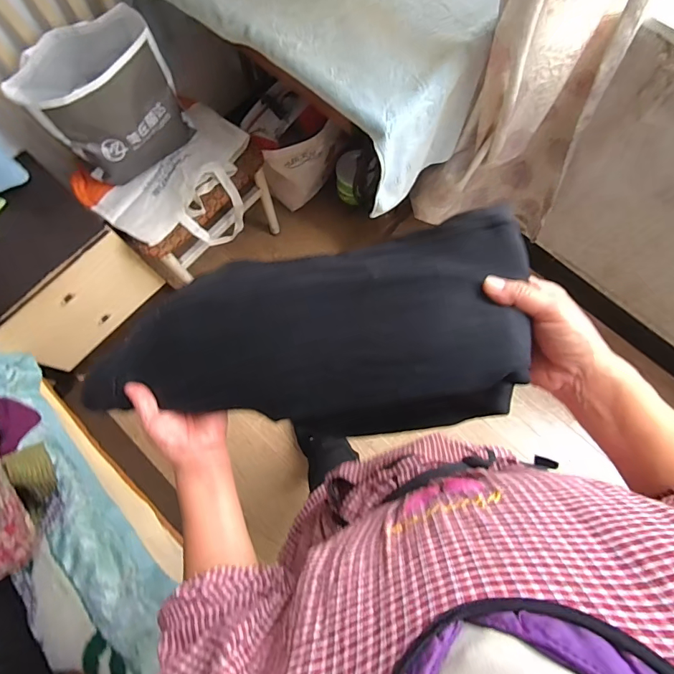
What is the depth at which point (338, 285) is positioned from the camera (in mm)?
414

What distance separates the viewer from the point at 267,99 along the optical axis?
126.9 centimetres

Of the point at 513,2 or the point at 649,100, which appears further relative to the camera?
the point at 649,100

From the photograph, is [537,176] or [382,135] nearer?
[382,135]

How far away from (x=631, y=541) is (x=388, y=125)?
0.701 m

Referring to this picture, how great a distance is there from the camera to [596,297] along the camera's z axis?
1.328m

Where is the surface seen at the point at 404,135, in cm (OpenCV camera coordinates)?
(12.3, -37.1, 77.7)

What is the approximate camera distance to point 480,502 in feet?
0.977

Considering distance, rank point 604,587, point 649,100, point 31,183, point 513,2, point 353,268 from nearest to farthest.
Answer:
1. point 604,587
2. point 353,268
3. point 513,2
4. point 649,100
5. point 31,183

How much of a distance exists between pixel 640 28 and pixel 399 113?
450mm

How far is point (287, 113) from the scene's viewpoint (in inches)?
49.07

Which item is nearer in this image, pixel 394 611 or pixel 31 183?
pixel 394 611

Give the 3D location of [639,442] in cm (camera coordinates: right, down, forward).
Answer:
(24.6, 8.6, 34.5)

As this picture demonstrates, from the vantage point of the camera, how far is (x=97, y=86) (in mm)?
846

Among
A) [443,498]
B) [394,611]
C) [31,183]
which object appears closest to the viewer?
[394,611]

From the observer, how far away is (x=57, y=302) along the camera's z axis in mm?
1102

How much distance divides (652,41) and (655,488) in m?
0.812

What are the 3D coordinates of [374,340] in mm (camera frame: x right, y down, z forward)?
(34, 3, 381)

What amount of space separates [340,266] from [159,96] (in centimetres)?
85.1

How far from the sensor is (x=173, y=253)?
44.63 inches

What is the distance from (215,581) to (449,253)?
35.9 cm

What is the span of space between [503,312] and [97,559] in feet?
2.913

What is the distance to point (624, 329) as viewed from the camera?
134.2 centimetres
